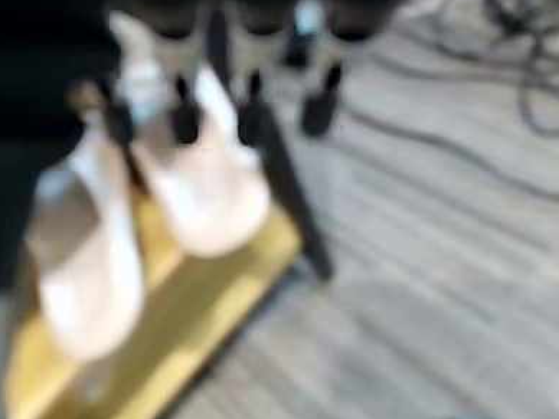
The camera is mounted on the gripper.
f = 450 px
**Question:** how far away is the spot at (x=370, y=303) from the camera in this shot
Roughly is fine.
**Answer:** 65 cm

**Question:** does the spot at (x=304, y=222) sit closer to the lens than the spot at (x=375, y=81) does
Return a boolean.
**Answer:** True

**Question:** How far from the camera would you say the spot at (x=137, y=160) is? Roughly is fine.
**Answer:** 43 cm

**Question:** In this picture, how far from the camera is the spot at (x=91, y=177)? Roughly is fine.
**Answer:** 36 cm

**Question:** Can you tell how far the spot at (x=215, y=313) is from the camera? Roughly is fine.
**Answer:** 55 cm

